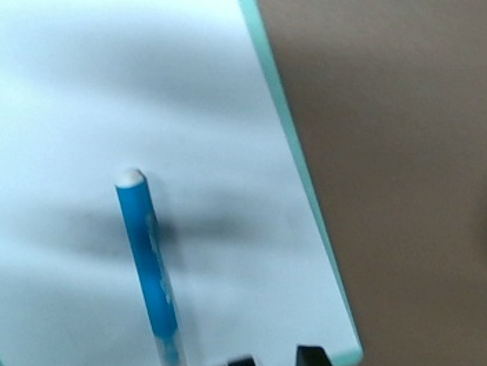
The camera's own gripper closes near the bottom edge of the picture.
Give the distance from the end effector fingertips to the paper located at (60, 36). 6.9 inches.
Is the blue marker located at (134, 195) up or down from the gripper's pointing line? Up.
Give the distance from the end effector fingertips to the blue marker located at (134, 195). 5.1 inches.
